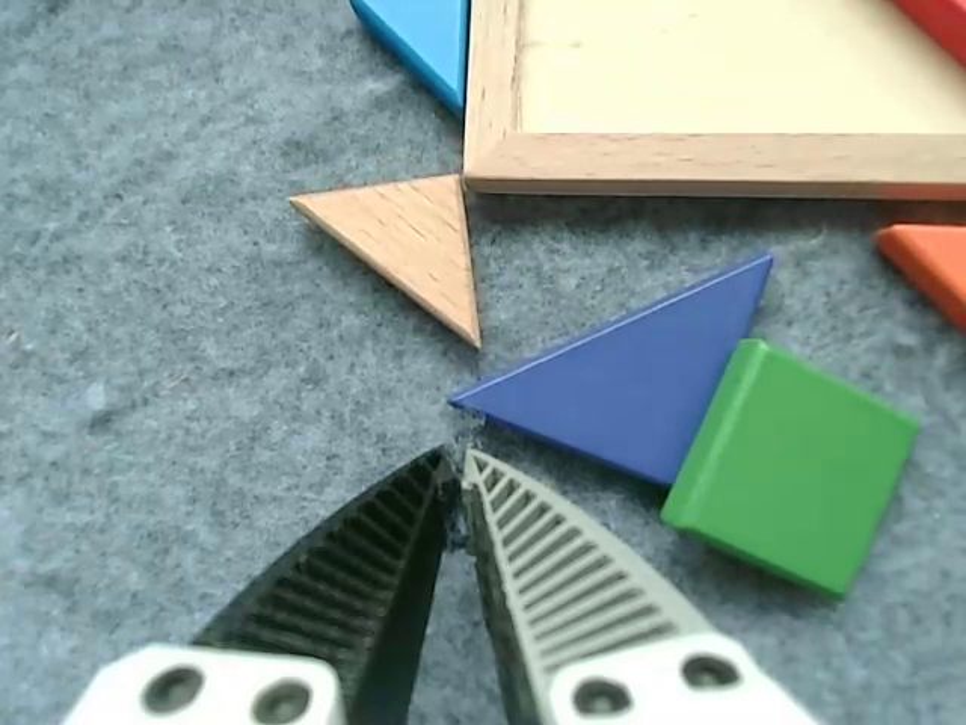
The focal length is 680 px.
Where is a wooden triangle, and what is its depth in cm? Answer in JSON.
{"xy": [927, 252], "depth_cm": 12.3}
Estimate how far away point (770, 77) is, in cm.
13.4
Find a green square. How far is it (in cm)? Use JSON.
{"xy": [787, 482], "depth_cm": 11.8}
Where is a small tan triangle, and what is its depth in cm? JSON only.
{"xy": [403, 227], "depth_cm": 13.3}
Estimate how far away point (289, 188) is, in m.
0.144
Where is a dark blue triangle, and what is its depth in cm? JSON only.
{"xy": [622, 393], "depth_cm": 12.6}
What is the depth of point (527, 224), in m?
0.139
